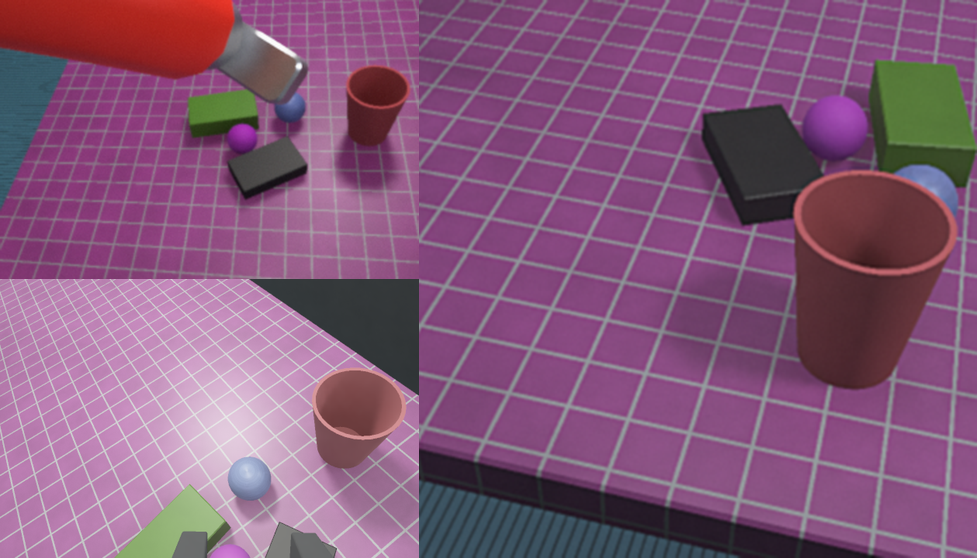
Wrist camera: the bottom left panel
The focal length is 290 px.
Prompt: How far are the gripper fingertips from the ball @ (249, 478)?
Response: Estimated at 17.1 centimeters.

